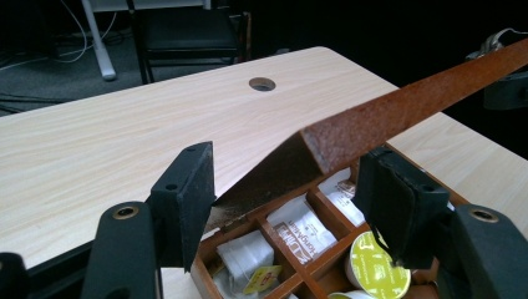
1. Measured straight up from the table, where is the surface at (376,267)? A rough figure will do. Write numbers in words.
Five centimetres.
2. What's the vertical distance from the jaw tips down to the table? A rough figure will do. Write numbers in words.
Seventeen centimetres.
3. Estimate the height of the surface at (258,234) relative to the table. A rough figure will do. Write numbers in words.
Four centimetres.
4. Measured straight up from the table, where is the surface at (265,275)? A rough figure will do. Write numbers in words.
Four centimetres.
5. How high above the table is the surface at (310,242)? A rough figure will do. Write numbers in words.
Four centimetres.
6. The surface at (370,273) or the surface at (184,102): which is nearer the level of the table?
The surface at (184,102).
